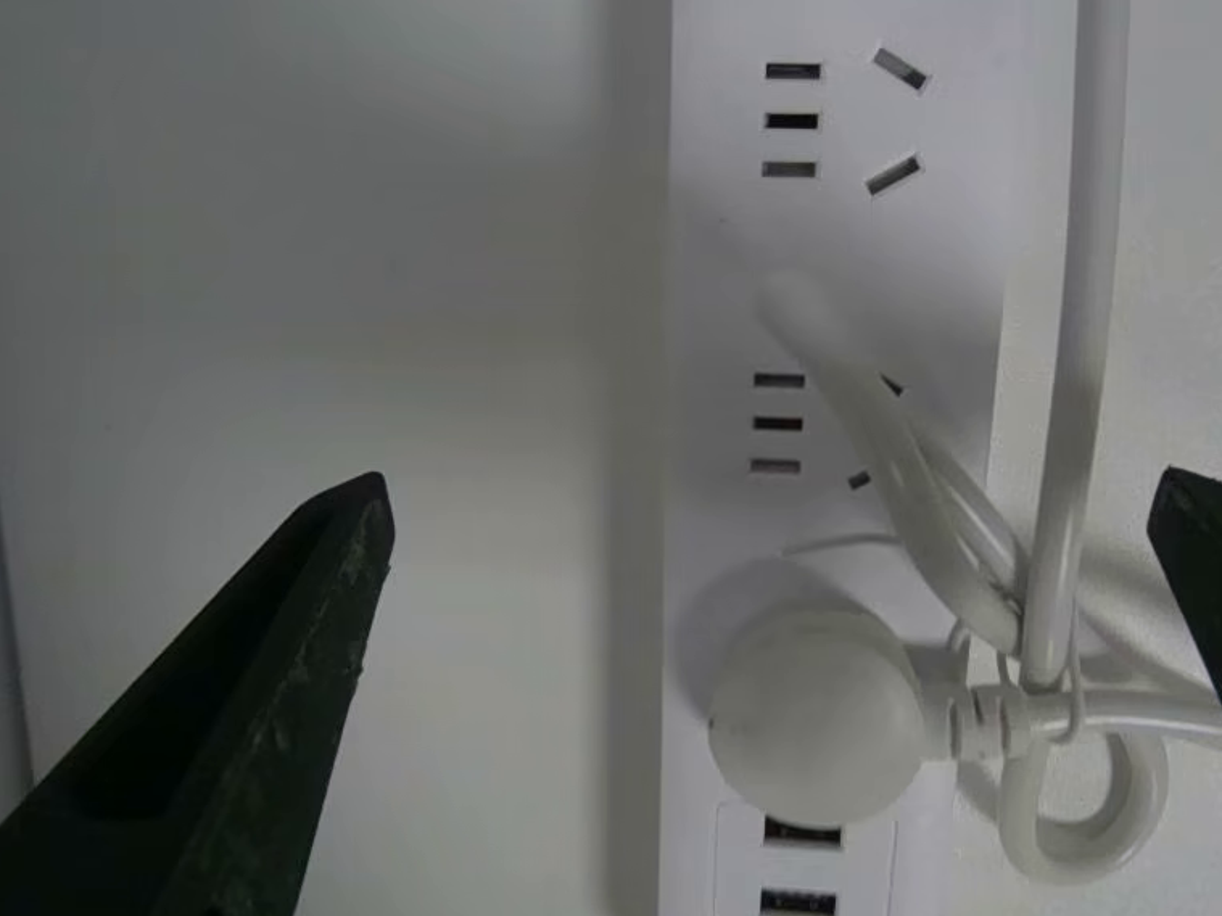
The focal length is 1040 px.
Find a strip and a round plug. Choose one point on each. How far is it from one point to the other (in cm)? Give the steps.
Strip: pixel (831, 316), depth ≈ 14.7 cm
Round plug: pixel (812, 717), depth ≈ 15.5 cm
Gap in the image plane ≈ 5.8 cm
Depth gap = 15.5 − 14.7 = 0.8 cm
Total distance = √(gap in the image plane² + depth gap²) = √(5.8² + 0.8²) = 5.9 cm
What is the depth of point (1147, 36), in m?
0.165
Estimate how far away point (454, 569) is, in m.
0.204
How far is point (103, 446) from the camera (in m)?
0.206
